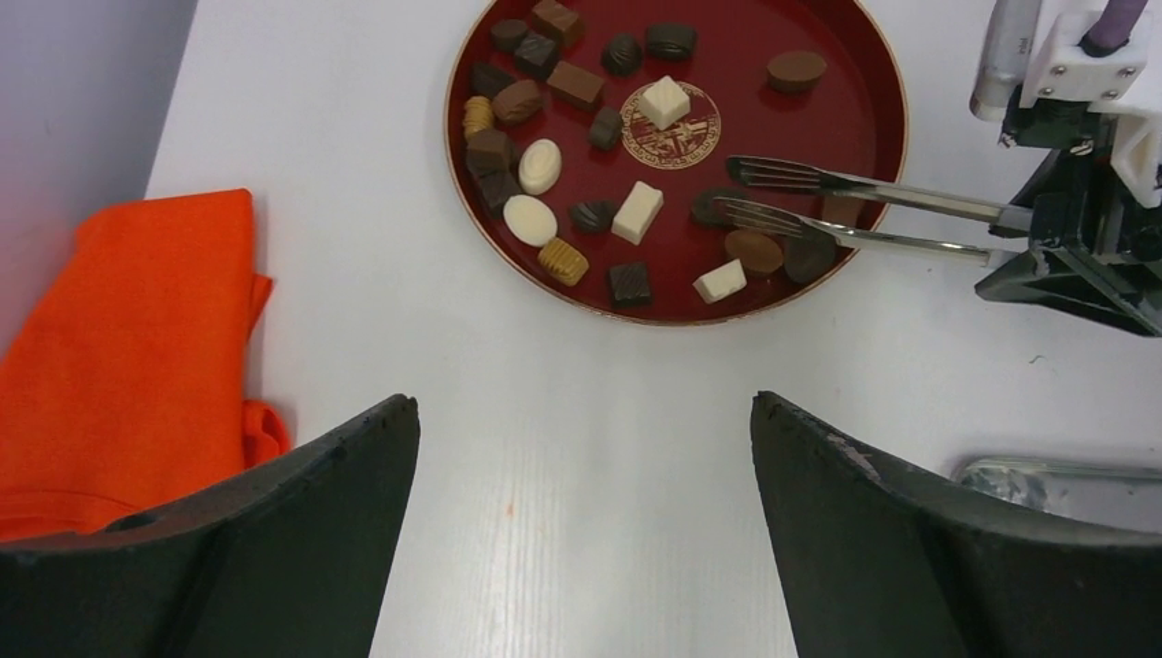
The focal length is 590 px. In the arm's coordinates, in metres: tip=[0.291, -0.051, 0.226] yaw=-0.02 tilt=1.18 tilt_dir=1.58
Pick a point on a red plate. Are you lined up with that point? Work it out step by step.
Red plate: pixel (836, 129)
Where the gripper would land if lowered vertically: (606, 467)
Gap right in the image ≈ 0.160 m
Gap up in the image ≈ 0.222 m
Image right, in the arm's axes = (cos(yaw), sin(yaw)) = (cos(-0.02), sin(-0.02)) = (1.000, -0.020)
Image up, in the arm's axes = (-sin(yaw), cos(yaw)) = (0.020, 1.000)
Move = gap right × image right + gap up × image up = 0.160 × (1.000, -0.020) + 0.222 × (0.020, 1.000) = (0.164, 0.219) m
Target = tip + move = (0.291, -0.051) + (0.164, 0.219) = (0.455, 0.168) m
Length of the move = √(0.164² + 0.219²) = 0.274 m
Lined up (within 0.02 m)? 0.274 ≥ 0.02, so no
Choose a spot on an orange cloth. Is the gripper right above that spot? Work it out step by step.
Orange cloth: pixel (130, 425)
Where the gripper would land if lowered vertically: (606, 467)
Gap right in the image ≈ -0.286 m
Gap up in the image ≈ 0.023 m
Image right, in the arm's axes = (cos(yaw), sin(yaw)) = (cos(-0.02), sin(-0.02)) = (1.000, -0.020)
Image up, in the arm's axes = (-sin(yaw), cos(yaw)) = (0.020, 1.000)
Move = gap right × image right + gap up × image up = -0.286 × (1.000, -0.020) + 0.023 × (0.020, 1.000) = (-0.286, 0.029) m
Target = tip + move = (0.291, -0.051) + (-0.286, 0.029) = (0.005, -0.022) m
Length of the move = √((-0.286)² + 0.029²) = 0.287 m
Lined up (within 0.02 m)? 0.287 ≥ 0.02, so no
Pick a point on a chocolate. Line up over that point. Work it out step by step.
Chocolate: pixel (672, 37)
Where the gripper would land if lowered vertically: (606, 467)
Gap right in the image ≈ 0.050 m
Gap up in the image ≈ 0.289 m
Image right, in the arm's axes = (cos(yaw), sin(yaw)) = (cos(-0.02), sin(-0.02)) = (1.000, -0.020)
Image up, in the arm's axes = (-sin(yaw), cos(yaw)) = (0.020, 1.000)
Move = gap right × image right + gap up × image up = 0.050 × (1.000, -0.020) + 0.289 × (0.020, 1.000) = (0.056, 0.288) m
Target = tip + move = (0.291, -0.051) + (0.056, 0.288) = (0.347, 0.237) m
Length of the move = √(0.056² + 0.288²) = 0.293 m
Already lined up (within 0.02 m)? 0.293 ≥ 0.02, so no
